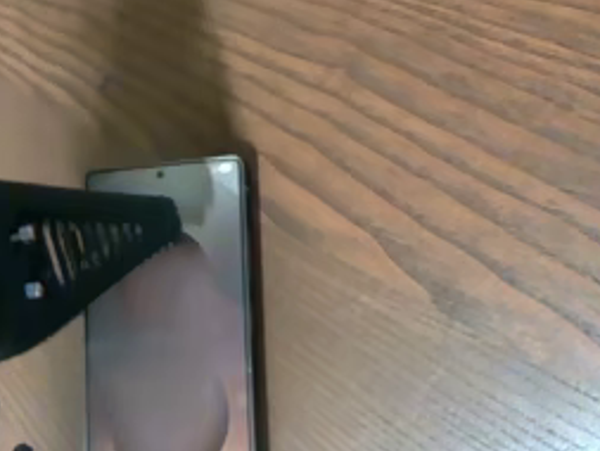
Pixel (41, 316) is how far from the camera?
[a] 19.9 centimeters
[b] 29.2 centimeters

b

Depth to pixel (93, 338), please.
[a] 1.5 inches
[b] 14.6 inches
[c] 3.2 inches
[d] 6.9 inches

b

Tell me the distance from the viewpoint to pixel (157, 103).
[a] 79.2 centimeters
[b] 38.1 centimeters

b

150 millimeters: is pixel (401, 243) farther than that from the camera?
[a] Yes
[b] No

a

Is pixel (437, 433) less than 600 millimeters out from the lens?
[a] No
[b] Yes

b

